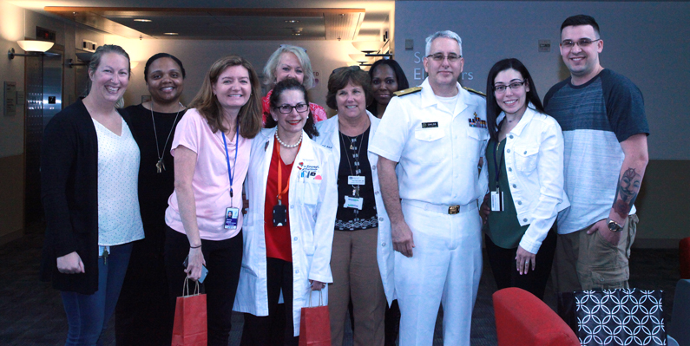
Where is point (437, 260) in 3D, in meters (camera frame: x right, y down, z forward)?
(0.48, 0.45, 2.48)

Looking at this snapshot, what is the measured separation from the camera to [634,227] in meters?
2.48

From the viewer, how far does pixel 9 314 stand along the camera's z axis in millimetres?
4133

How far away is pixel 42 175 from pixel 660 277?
5928 millimetres

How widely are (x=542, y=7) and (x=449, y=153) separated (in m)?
5.12

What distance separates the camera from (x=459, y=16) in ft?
21.7

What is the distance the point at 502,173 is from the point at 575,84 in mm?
654

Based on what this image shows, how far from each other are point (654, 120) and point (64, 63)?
32.0ft

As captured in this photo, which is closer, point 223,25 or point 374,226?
point 374,226

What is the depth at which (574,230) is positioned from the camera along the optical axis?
8.15 feet

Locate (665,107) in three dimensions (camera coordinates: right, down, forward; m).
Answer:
(4.38, -0.89, 6.58)

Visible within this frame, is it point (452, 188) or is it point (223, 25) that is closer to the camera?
point (452, 188)

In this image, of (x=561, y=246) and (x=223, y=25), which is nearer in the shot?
(x=561, y=246)

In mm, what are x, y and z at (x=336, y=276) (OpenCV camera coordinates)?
(-47, 555, 2584)

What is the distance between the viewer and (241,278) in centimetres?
254

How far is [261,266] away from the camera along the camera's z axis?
245 centimetres

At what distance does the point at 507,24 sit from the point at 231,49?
255 inches

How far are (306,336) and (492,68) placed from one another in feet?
5.34

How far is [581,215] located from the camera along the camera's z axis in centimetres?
245

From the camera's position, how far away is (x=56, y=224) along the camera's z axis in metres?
2.10

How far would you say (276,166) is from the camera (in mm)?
2492
